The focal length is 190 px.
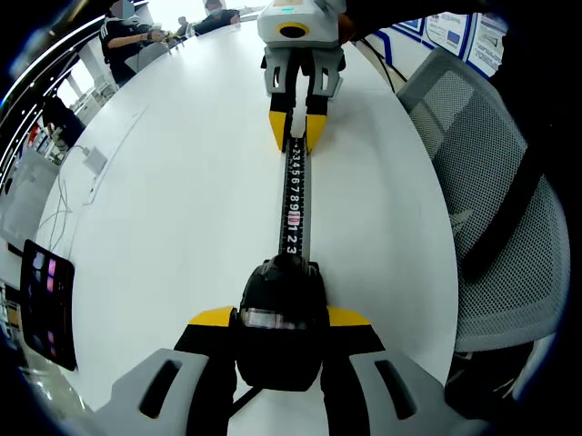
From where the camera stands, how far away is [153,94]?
0.386 metres

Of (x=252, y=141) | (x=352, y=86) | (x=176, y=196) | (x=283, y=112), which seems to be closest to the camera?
(x=283, y=112)

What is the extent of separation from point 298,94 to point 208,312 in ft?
1.078

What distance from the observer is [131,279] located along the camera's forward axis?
0.567 ft

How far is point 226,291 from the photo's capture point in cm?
16.6

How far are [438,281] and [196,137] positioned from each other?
1.225ft

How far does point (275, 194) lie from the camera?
0.201 meters

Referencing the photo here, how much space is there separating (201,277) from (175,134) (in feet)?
0.801

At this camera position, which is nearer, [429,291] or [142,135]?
[429,291]

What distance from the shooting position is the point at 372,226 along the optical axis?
182mm

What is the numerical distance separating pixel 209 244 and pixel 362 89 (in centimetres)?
36.8

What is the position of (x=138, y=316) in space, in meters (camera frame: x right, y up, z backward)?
(-0.170, -0.112, -0.155)

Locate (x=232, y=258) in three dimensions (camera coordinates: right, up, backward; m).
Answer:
(-0.050, -0.036, -0.178)

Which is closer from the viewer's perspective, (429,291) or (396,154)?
(429,291)

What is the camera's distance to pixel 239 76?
332 mm

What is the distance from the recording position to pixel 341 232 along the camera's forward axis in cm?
18.2

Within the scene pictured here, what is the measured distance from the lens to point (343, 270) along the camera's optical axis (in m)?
0.168
